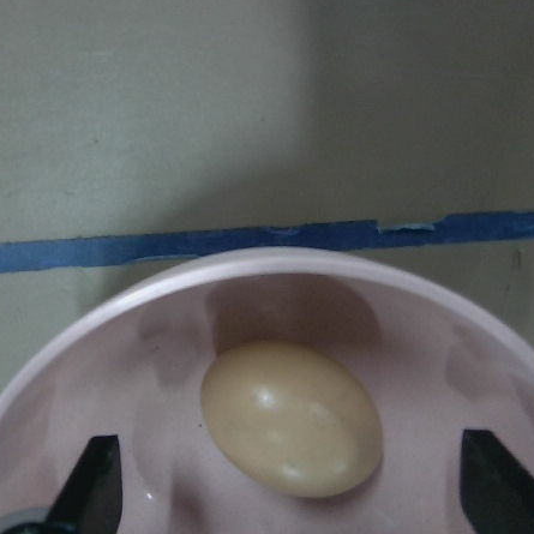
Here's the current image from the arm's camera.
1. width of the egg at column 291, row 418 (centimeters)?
Something like 5.8 centimeters.
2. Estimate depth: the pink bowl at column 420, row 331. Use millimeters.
The depth is 170 millimeters.
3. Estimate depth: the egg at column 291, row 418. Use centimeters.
Its depth is about 15.8 centimeters.
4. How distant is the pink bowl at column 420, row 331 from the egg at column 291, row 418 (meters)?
Straight line: 0.048 meters.
